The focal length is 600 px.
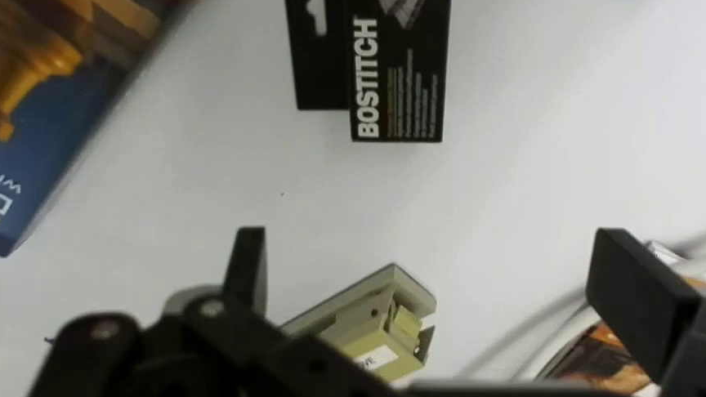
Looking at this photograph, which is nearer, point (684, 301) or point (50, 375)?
point (50, 375)

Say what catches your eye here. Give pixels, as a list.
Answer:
- black box (404, 51)

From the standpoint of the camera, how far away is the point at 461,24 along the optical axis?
265 millimetres

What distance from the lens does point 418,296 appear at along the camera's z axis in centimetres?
36.3

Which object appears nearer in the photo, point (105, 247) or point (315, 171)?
point (315, 171)

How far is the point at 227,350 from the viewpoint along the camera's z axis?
0.102 metres

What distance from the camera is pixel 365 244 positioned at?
353 mm

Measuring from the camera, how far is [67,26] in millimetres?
238

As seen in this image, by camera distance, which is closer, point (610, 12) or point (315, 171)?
point (610, 12)

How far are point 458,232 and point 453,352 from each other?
105 millimetres

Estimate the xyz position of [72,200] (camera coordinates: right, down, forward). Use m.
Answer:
(-0.173, 0.001, 0.360)

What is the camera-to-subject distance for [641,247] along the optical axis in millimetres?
146

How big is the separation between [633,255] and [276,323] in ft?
0.980

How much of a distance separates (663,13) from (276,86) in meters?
0.171

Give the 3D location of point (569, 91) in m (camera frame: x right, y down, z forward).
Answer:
(0.098, -0.049, 0.278)

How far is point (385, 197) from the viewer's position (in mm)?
329

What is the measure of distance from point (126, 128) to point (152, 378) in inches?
9.41

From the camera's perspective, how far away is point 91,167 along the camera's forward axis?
0.341 m
